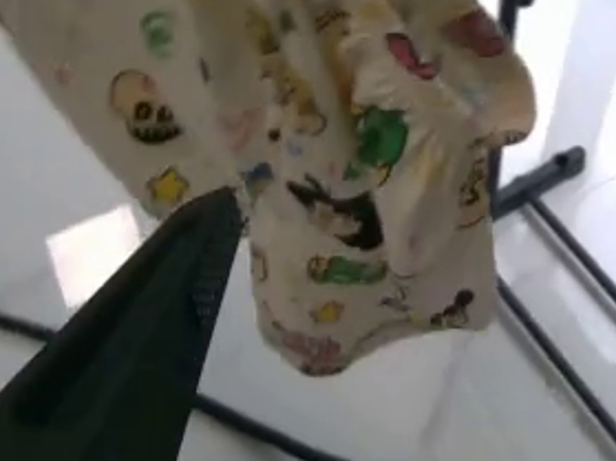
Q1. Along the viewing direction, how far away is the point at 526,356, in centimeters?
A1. 110.0 cm.

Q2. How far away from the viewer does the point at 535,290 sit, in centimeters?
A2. 116.8 cm.

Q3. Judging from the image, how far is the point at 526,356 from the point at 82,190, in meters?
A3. 0.840 m.

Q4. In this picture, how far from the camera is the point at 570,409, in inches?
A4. 41.3 in.

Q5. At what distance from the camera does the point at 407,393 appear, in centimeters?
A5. 110.4 cm.

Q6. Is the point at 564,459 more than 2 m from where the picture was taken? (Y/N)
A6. N.

